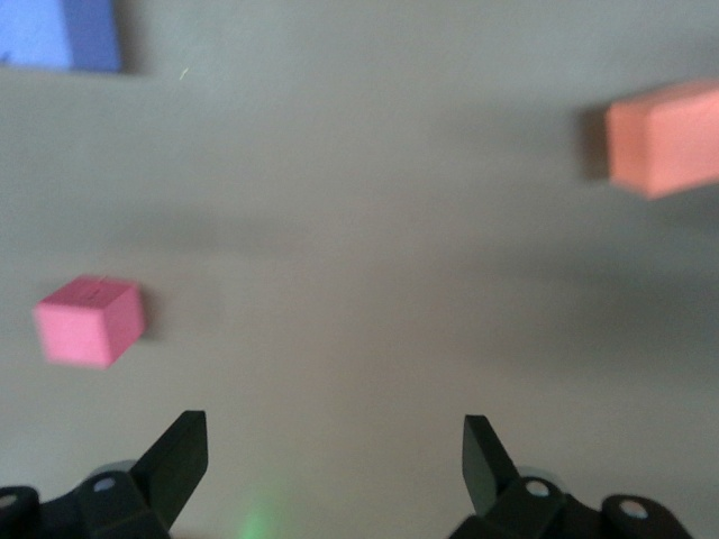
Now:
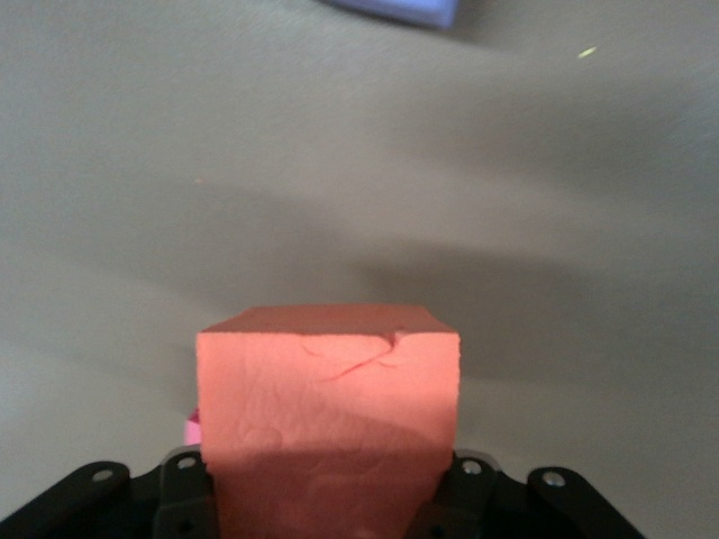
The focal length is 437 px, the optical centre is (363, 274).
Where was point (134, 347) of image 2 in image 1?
[9, 292]
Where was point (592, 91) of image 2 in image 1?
[192, 93]
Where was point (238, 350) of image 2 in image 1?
out of view
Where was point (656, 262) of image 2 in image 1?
[259, 172]
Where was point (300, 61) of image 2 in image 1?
[53, 99]
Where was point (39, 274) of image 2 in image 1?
out of view
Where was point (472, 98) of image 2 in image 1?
[141, 105]
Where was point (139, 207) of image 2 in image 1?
out of view
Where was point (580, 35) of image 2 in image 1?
[175, 68]
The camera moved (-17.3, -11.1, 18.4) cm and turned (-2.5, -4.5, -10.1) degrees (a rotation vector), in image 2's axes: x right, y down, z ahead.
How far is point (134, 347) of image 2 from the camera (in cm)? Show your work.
In image 1: (9, 292)
Lens distortion: small
Without the rotation = (9, 292) rotated by (2.5, 4.5, 10.1) degrees = (66, 217)
Parallax in y = 217 - 347 = -130 px
Pixels from centre = 217 - 274 = -57 px
Depth = (focal length * move down - pixels from centre * move ahead) / parallax = (437 * (-11.1) - (-57) * 18.4) / (-130) = (-4850.7 - (-1048.8)) / (-130) = -3801.9 / (-130) = 29.2 cm
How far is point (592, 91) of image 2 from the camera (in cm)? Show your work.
In image 1: (192, 93)
Lens distortion: small
Without the rotation = (192, 93) rotated by (2.5, 4.5, 10.1) degrees = (263, 51)
Parallax in x = 263 - 592 = -329 px
Pixels from centre = 263 - 363 = -100 px
Depth = (focal length * move right - pixels from centre * move ahead) / parallax = (437 * (-17.3) - (-100) * 18.4) / (-329) = (-7560.1 - (-1840)) / (-329) = -5720.1 / (-329) = 17.4 cm
